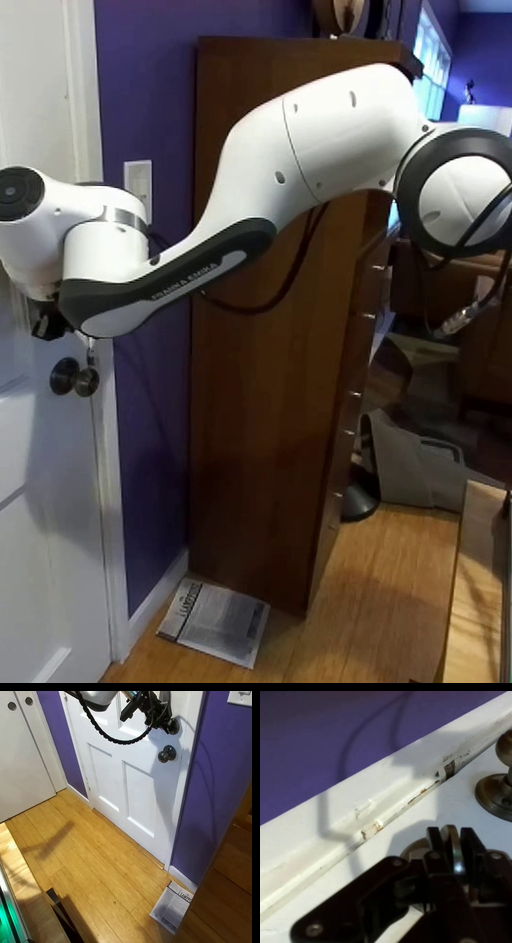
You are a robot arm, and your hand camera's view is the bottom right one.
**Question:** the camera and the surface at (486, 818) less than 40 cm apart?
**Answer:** Yes

